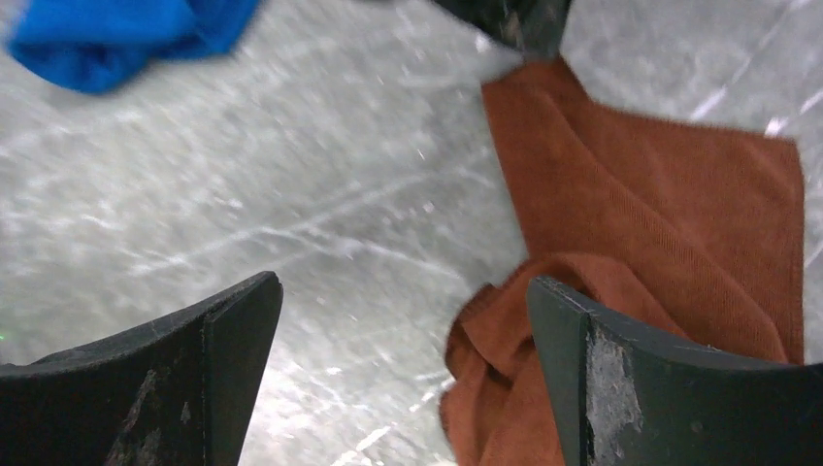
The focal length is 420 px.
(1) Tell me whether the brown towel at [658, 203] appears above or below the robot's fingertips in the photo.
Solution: above
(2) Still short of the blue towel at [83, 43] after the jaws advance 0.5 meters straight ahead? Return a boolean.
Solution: false
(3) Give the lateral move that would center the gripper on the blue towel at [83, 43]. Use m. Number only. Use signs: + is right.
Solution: -0.255
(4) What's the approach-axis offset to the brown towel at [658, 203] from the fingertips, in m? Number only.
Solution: 0.105
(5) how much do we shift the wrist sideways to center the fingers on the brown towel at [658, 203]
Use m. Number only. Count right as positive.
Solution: 0.159
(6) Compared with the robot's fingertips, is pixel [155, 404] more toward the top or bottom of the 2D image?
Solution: bottom
